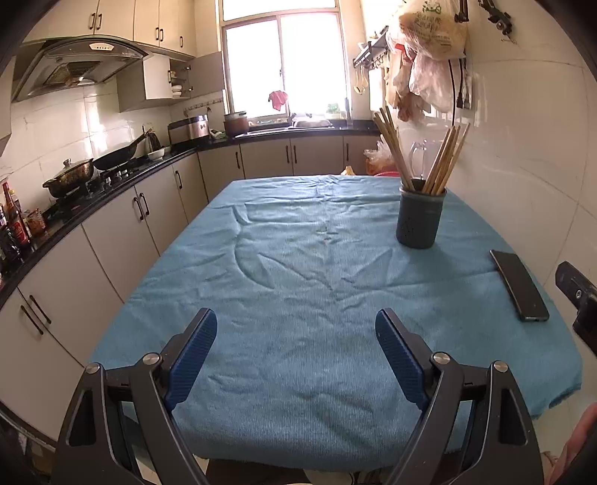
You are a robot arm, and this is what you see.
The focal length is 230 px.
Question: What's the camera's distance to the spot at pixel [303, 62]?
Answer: Around 1593 millimetres.

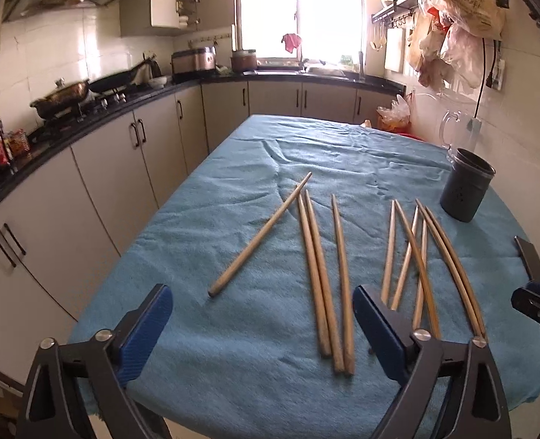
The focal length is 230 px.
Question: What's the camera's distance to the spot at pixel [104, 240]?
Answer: Around 803 millimetres.

